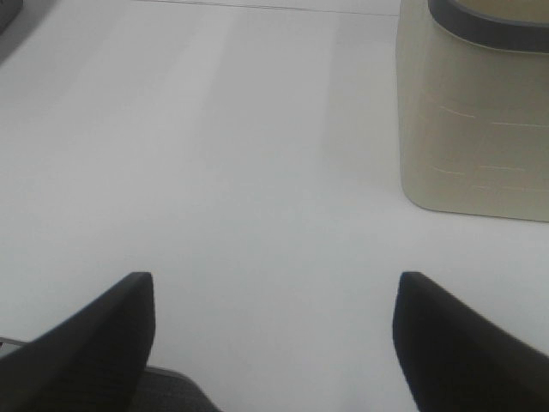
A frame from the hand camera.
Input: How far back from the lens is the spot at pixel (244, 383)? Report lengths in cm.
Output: 32.8
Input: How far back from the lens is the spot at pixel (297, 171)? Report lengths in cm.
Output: 46.2
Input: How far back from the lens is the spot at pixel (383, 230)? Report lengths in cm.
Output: 41.1
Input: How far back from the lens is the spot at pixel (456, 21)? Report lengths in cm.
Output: 27.1
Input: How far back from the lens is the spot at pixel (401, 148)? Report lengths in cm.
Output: 46.7
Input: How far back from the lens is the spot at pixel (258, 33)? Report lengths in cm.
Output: 63.3
